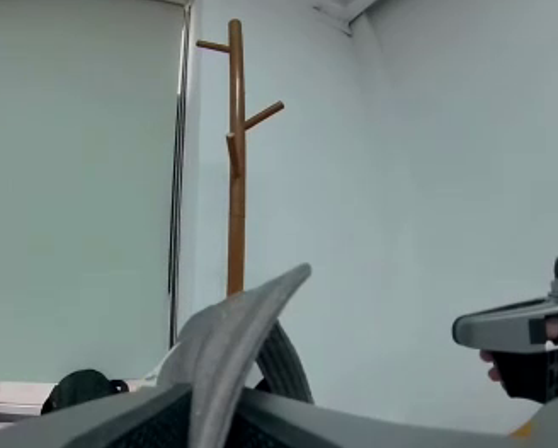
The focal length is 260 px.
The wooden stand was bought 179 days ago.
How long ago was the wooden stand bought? The wooden stand was bought 179 days ago.
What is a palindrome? A palindrome is a word or phrase that reads the same forwards and backwards.
Depth comparison between pixel x=364, y=322 and pixel x=75, y=195: which is farther? Tell me briefly. I think pixel x=364, y=322.
Depth of the coat rack at pixel x=235, y=150 from the viewer? [m] Tell me briefly. It's about 0.44 m away.
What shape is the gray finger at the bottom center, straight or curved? Curved
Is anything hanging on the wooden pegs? No, the wooden pegs are empty.
I want to know how far pixel x=354, y=241 is from the camera. [m] Tell me briefly. Roughly 1.26 m.
I'd like the distance from the camera to pixel x=344, y=269. [m] Tell me briefly. Pixel x=344, y=269 sits about 1.20 m away.
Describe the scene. A brown wooden stand with pegs rises near the corner of a room with pale walls. Gray gripper parts fill the bottom of the view, with a dark rounded object at the lower left. At the right edge, part of a hand is visible by a gray and black device.
